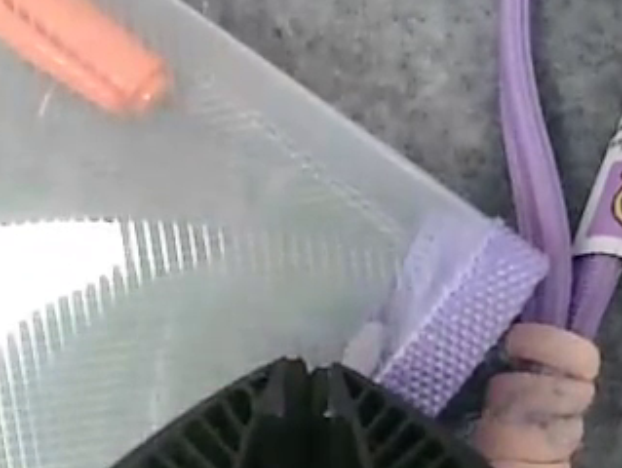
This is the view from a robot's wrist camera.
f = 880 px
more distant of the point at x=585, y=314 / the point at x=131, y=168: The point at x=131, y=168.
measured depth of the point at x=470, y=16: 0.152 m.
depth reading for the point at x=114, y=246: 0.156 m.
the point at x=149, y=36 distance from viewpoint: 0.158 m.
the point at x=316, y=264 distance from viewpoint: 0.152 m.
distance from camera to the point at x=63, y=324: 0.155 m.
